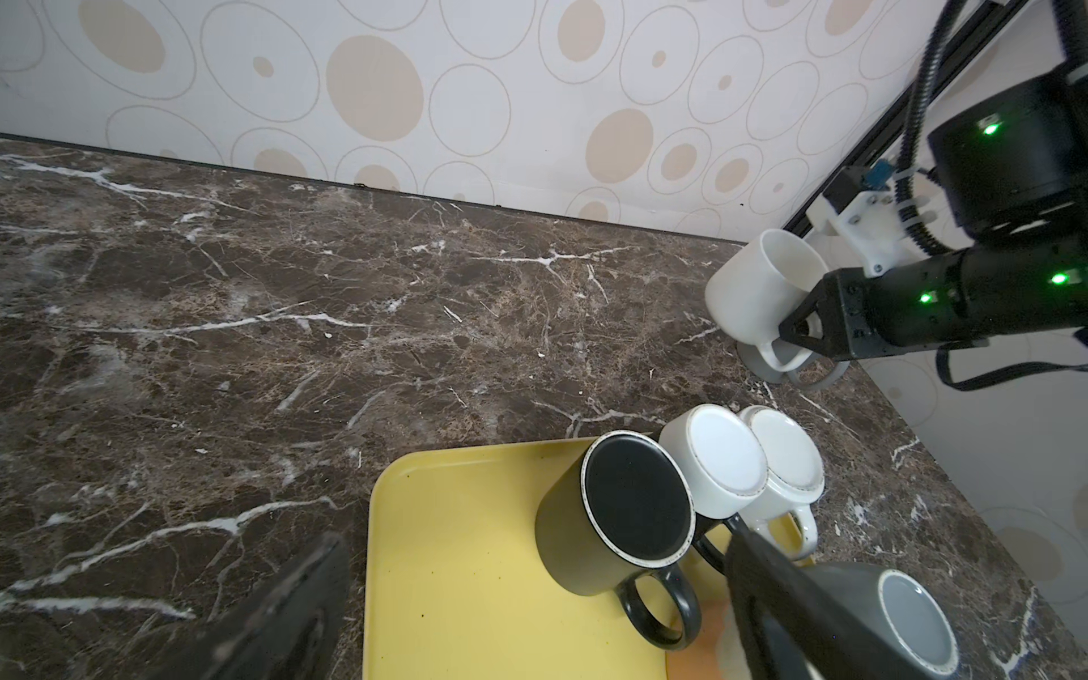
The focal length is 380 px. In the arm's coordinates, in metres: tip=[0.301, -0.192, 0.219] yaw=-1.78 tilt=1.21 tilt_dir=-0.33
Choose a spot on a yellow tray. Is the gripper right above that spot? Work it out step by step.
Yellow tray: pixel (470, 612)
Where the gripper would land: (437, 650)
Gap right in the picture: about 0.018 m
Gap up in the picture: about 0.019 m
Picture right, in the arm's axes = (cos(yaw), sin(yaw)) = (cos(-1.78), sin(-1.78)) = (-0.208, -0.978)
Picture up, in the arm's axes = (-sin(yaw), cos(yaw)) = (0.978, -0.208)
Move = gap right * picture right + gap up * picture up = 0.018 * (-0.208, -0.978) + 0.019 * (0.978, -0.208) = (0.015, -0.022) m
New position = tip + move = (0.301, -0.192) + (0.015, -0.022) = (0.316, -0.214) m
Length of the move = sqrt(0.015^2 + (-0.022)^2) = 0.027 m
Lined up (within 0.02 m)? 0.027 >= 0.02, so no
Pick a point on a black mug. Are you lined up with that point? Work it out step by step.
Black mug: pixel (617, 511)
Where the gripper would land: (437, 650)
Gap right in the picture: about 0.087 m
Gap up in the picture: about 0.056 m
Picture right, in the arm's axes = (cos(yaw), sin(yaw)) = (cos(-1.78), sin(-1.78)) = (-0.208, -0.978)
Picture up, in the arm's axes = (-sin(yaw), cos(yaw)) = (0.978, -0.208)
Move = gap right * picture right + gap up * picture up = 0.087 * (-0.208, -0.978) + 0.056 * (0.978, -0.208) = (0.037, -0.097) m
New position = tip + move = (0.301, -0.192) + (0.037, -0.097) = (0.338, -0.289) m
Length of the move = sqrt(0.037^2 + (-0.097)^2) = 0.104 m
Lined up (within 0.02 m)? 0.104 >= 0.02, so no
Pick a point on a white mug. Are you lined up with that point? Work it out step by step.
White mug: pixel (761, 284)
Where the gripper would land: (437, 650)
Gap right in the picture: about 0.255 m
Gap up in the picture: about 0.261 m
Picture right, in the arm's axes = (cos(yaw), sin(yaw)) = (cos(-1.78), sin(-1.78)) = (-0.208, -0.978)
Picture up, in the arm's axes = (-sin(yaw), cos(yaw)) = (0.978, -0.208)
Move = gap right * picture right + gap up * picture up = 0.255 * (-0.208, -0.978) + 0.261 * (0.978, -0.208) = (0.202, -0.304) m
New position = tip + move = (0.301, -0.192) + (0.202, -0.304) = (0.503, -0.496) m
Length of the move = sqrt(0.202^2 + (-0.304)^2) = 0.365 m
Lined up (within 0.02 m)? 0.365 >= 0.02, so no
